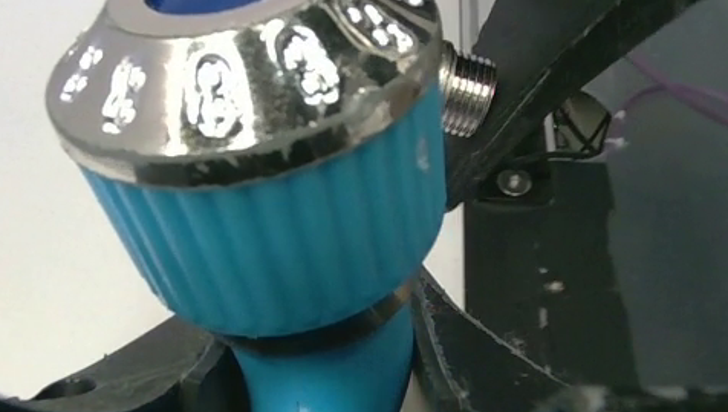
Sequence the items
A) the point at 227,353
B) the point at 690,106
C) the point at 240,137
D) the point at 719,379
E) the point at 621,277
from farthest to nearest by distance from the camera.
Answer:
the point at 690,106 > the point at 621,277 > the point at 719,379 > the point at 227,353 > the point at 240,137

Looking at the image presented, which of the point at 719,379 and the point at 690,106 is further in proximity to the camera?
the point at 690,106

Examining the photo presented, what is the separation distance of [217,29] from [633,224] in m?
0.581

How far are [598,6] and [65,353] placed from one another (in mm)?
512

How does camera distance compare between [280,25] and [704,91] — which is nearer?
[280,25]

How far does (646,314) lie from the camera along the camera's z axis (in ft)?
1.780

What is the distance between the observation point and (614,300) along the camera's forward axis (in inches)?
21.64

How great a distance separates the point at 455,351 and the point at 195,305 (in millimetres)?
34

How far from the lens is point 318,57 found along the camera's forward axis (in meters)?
0.067

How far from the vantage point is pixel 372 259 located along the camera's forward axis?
0.081 metres

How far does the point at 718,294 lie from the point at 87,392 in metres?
0.580

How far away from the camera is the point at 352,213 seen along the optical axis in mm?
74

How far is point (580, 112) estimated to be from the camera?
65.4cm

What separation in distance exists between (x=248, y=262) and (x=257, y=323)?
0.011m

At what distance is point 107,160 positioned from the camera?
6.8cm

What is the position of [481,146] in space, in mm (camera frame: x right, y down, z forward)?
(28, -15, 161)

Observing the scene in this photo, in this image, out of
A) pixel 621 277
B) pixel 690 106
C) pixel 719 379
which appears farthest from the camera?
pixel 690 106

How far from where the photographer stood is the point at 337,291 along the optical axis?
8.2 cm

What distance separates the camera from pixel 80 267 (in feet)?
1.874

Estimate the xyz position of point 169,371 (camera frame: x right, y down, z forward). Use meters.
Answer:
(-0.024, 0.020, 0.081)

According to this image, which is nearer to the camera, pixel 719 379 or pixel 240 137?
pixel 240 137

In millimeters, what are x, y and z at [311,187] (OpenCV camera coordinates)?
(-6, -2, 69)

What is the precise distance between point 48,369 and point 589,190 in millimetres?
486
